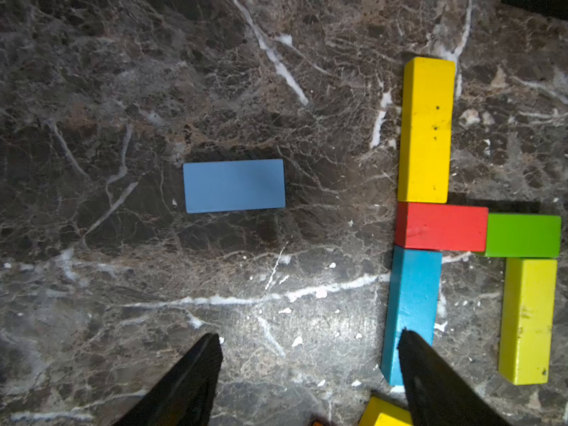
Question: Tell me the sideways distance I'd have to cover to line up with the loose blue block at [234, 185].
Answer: Left: 44 mm.

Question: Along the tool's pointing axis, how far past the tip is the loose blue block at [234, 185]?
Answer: Approximately 75 mm.

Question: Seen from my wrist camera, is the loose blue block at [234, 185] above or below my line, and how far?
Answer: Up: 33 mm.

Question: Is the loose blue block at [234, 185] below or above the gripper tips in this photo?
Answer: Above.

